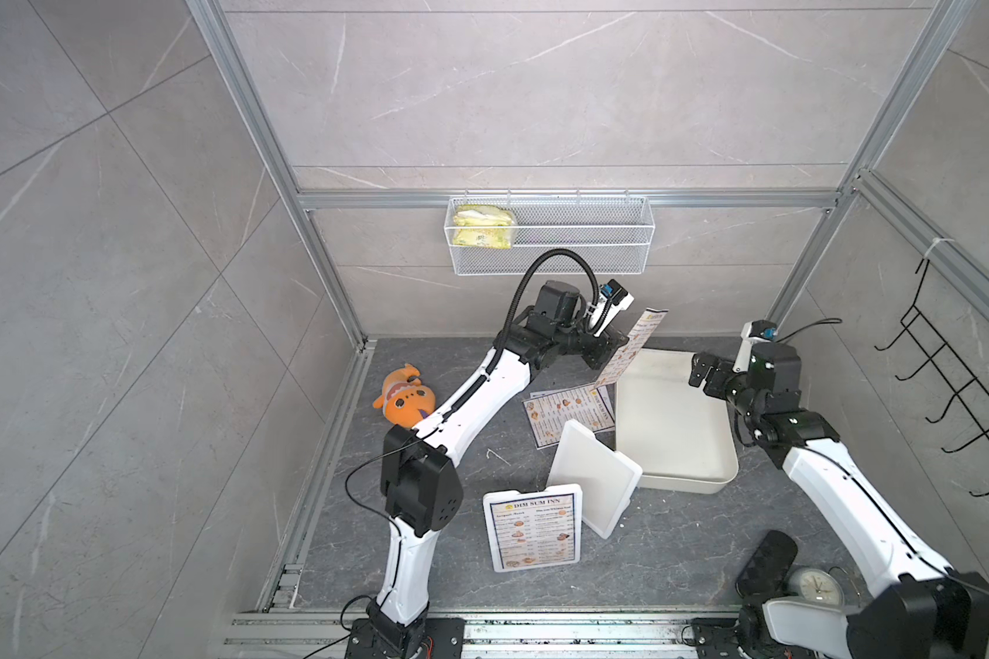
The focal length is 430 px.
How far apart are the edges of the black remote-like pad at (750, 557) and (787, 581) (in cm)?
7.3
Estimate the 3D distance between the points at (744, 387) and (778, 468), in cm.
14.5
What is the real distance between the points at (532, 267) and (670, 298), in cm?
61.9
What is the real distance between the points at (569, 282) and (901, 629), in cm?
56.9
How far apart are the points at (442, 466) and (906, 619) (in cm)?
47.5
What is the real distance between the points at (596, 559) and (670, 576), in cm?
14.6
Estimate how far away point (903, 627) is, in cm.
39.0
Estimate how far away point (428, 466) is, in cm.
49.7
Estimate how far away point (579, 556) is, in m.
0.830
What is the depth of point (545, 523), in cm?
75.5
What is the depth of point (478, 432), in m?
0.584
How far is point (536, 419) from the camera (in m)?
1.054
